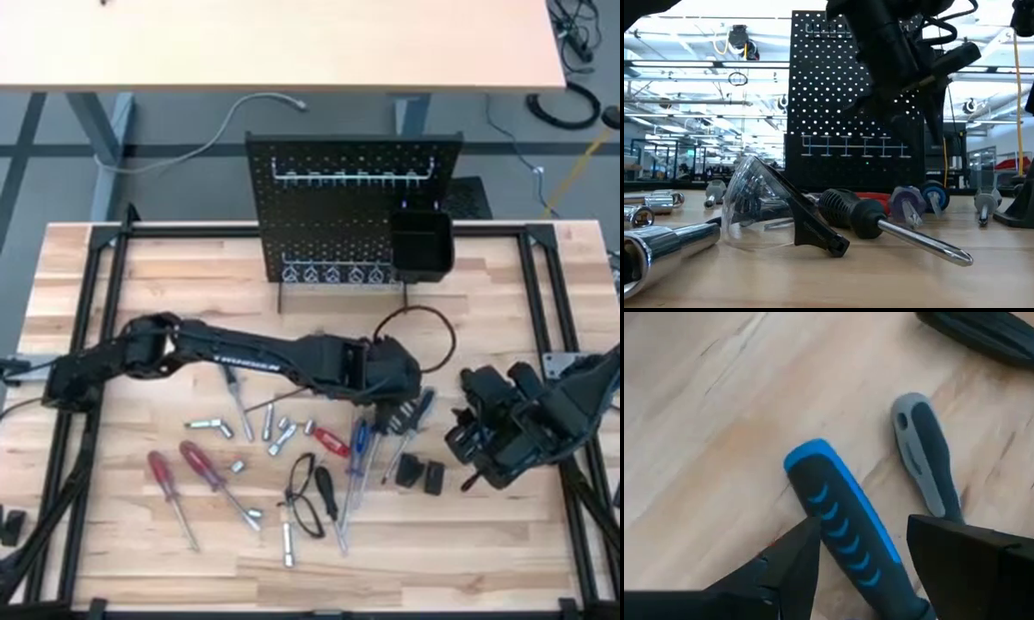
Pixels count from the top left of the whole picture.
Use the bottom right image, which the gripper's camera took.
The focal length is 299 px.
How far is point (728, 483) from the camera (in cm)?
17.9
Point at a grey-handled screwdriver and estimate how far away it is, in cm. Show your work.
Position in the image: (926, 462)
Edge pixels: (906, 468), (948, 453)
Size in pixels = sqrt((948 - 906)**2 + (468 - 453)**2) = 45 px
Actual size ~ 2.7 cm
Distance from the camera = focal length * actual size / size in pixels = 299 * 2.7 / 45 = 17.9 cm
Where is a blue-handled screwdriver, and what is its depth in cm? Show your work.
Position in the image: (848, 531)
Edge pixels: (834, 558), (884, 527)
Size in pixels = sqrt((884 - 834)**2 + (558 - 527)**2) = 59 px
Actual size ~ 3.1 cm
Distance from the camera = focal length * actual size / size in pixels = 299 * 3.1 / 59 = 15.7 cm
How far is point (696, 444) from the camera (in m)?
0.180
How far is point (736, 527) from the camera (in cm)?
17.6
